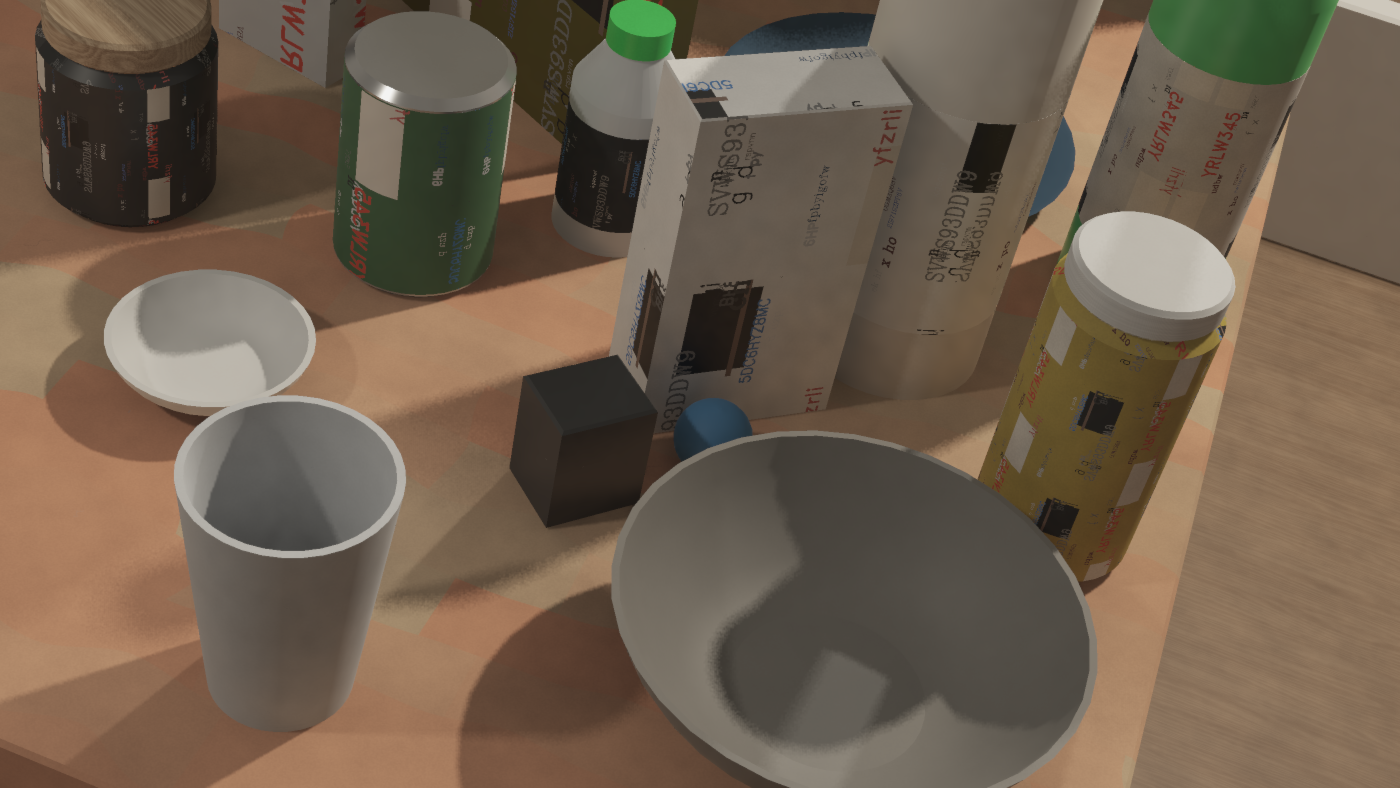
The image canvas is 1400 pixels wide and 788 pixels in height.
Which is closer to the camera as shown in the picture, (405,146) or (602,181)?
(405,146)

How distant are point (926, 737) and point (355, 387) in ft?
0.94

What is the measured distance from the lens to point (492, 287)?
0.95 meters

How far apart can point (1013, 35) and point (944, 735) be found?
0.28m

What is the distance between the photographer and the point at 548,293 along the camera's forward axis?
3.146 feet

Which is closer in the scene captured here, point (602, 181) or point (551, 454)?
point (551, 454)

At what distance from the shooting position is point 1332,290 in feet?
7.24

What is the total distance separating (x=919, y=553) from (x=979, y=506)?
3.2 cm

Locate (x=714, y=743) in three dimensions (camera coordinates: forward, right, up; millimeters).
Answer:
(712, 5, -120)

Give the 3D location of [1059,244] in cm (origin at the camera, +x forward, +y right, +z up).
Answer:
(105.5, 18.3, 7.6)

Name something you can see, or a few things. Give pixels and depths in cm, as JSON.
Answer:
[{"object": "can", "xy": [421, 152], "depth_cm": 88.1}, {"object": "box", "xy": [756, 227], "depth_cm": 83.6}]

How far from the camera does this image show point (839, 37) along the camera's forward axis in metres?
1.14

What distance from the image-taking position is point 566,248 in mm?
985

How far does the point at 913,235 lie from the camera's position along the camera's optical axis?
88.4cm

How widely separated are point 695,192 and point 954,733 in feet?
0.76

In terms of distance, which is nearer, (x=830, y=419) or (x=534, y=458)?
(x=534, y=458)

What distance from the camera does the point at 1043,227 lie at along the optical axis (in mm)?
1064

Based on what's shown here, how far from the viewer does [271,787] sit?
2.409ft
